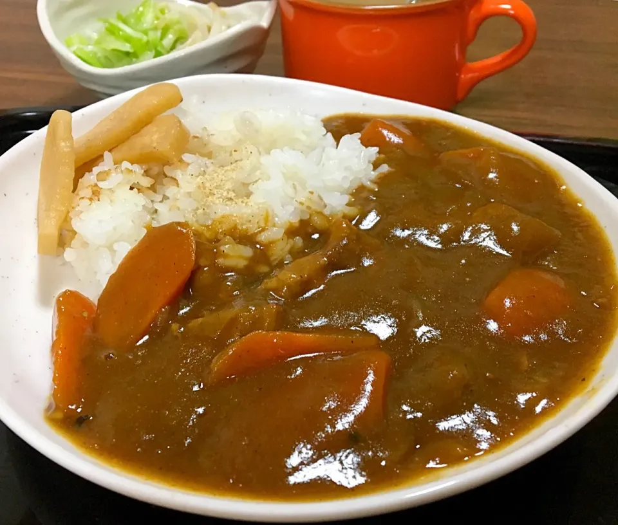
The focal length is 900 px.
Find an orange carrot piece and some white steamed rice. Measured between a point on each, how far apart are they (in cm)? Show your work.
Orange carrot piece: at (282, 349), depth ≈ 26.5 cm
White steamed rice: at (221, 189), depth ≈ 33.9 cm
Gap in the image plane ≈ 5.9 cm
Depth gap = 33.9 - 26.5 = 7.4 cm
Total distance = √(gap in the image plane² + depth gap²) = √(5.9² + 7.4²) = 9.5 cm
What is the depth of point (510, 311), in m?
0.275
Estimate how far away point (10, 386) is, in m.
0.265
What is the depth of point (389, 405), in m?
0.255
